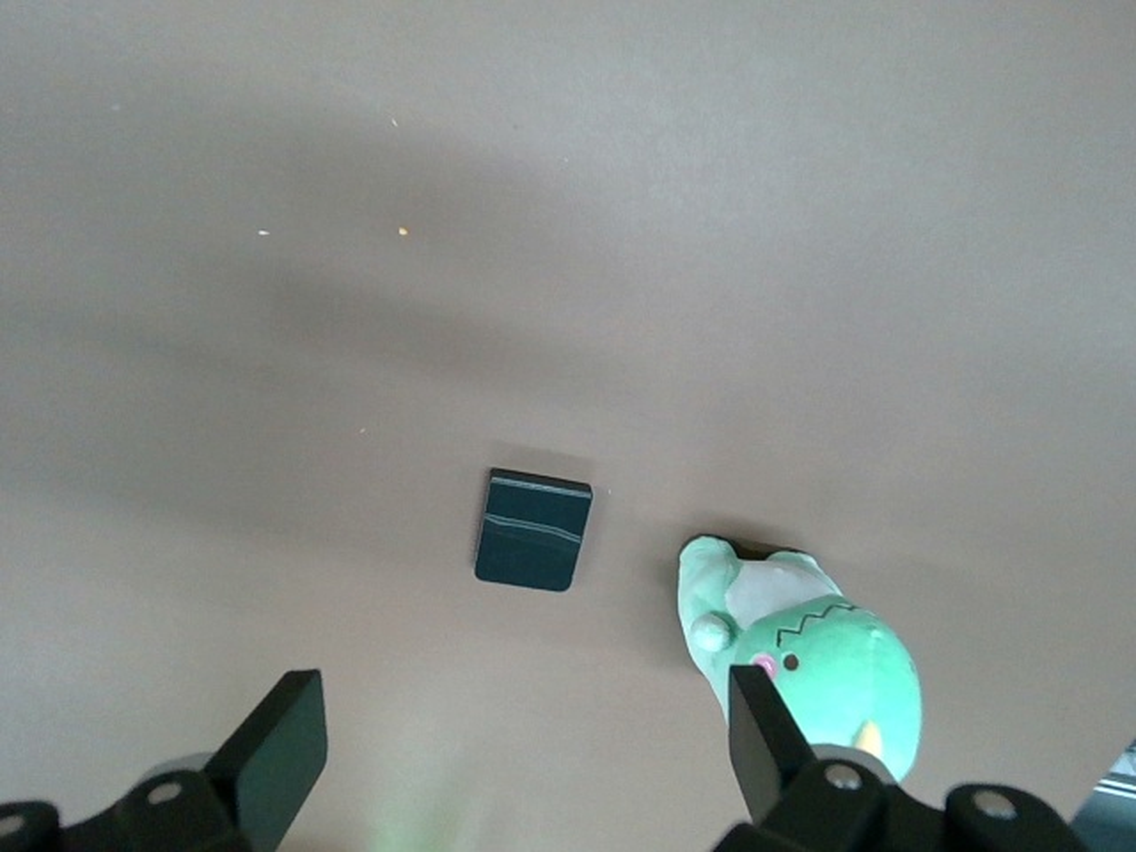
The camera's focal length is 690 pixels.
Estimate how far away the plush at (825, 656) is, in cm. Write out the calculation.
True size ≈ 15.5 cm
Edges: (679, 602), (920, 692)
Size in pixels = sqrt((920 - 679)^2 + (692 - 602)^2) = 257 px
Distance from the camera = focal length * true size / size in pixels = 690 * 15.5 / 257 = 41.6 cm
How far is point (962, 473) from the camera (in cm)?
48.7
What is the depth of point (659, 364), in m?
0.45
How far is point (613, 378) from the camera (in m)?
0.45
